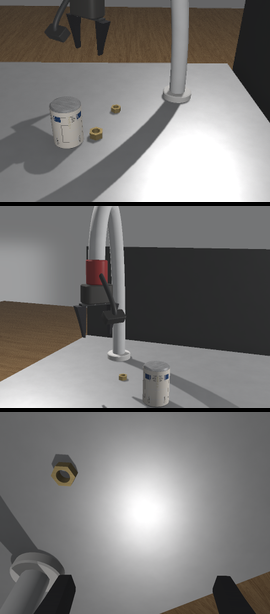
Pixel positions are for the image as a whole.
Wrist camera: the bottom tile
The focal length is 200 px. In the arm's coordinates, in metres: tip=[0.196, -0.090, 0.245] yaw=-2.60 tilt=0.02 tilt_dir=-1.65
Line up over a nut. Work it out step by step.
Nut: pixel (61, 478)
Where the gripper would land: (141, 468)
Gap right in the image ≈ -0.102 m
Gap up in the image ≈ -0.008 m
Image right, in the arm's axes = (cos(yaw), sin(yaw)) = (cos(-2.60), sin(-2.60)) = (-0.857, -0.516)
Image up, in the arm's axes = (-sin(yaw), cos(yaw)) = (0.516, -0.857)
Move = gap right × image right + gap up × image up = -0.102 × (-0.857, -0.516) + (-0.008) × (0.516, -0.857) = (0.083, 0.059) m
Goal = tip + move = (0.196, -0.090) + (0.083, 0.059) = (0.279, -0.031) m
Length of the move = √(0.083² + 0.059²) = 0.102 m
Lined up to begin with (within 0.02 m)? 0.102 ≥ 0.02, so no
